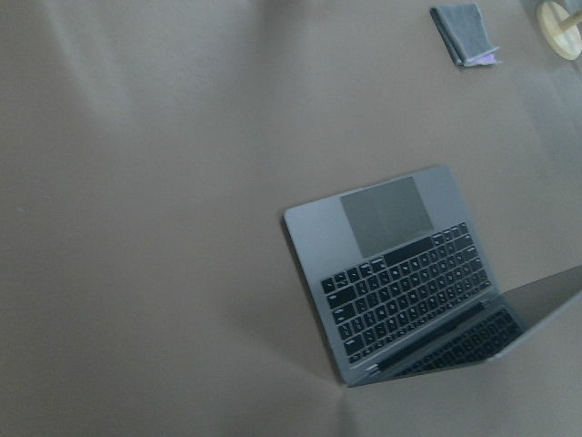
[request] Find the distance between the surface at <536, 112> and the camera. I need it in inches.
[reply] It's 32.7 inches away.
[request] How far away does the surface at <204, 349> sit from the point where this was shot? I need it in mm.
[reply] 418 millimeters, roughly.
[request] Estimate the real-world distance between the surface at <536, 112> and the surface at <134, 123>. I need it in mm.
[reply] 759 millimeters or so.
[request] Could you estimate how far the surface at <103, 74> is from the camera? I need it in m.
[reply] 0.452 meters, roughly.
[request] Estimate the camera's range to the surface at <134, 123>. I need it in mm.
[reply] About 451 millimeters from the camera.
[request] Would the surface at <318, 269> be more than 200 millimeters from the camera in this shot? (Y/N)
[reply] Y
